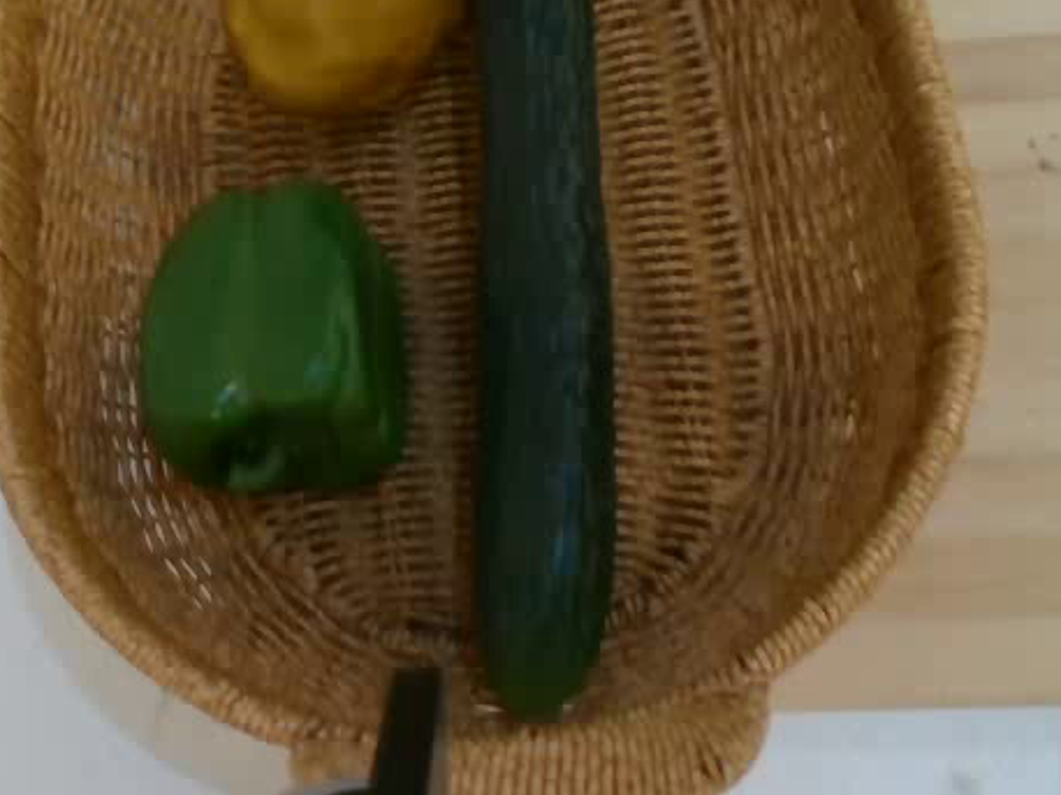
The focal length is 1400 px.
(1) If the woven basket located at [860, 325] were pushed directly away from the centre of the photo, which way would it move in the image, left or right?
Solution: right
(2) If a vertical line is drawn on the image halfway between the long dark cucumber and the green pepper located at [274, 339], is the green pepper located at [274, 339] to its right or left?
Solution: left
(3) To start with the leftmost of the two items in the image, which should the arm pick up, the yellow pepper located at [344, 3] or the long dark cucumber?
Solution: the yellow pepper
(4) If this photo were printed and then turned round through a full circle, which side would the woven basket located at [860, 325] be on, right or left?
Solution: right
